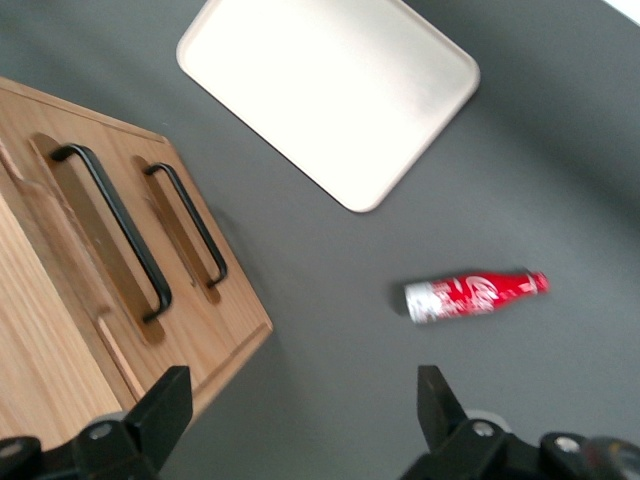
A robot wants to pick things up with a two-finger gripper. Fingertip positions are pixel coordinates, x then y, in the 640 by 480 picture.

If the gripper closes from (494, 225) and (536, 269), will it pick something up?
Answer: No

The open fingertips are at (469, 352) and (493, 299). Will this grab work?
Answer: No

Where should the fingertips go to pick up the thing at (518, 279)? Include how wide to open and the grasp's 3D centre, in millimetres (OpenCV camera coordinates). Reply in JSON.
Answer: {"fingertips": [[469, 267], [478, 313]], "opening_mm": 69, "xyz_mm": [213, 71, 547]}

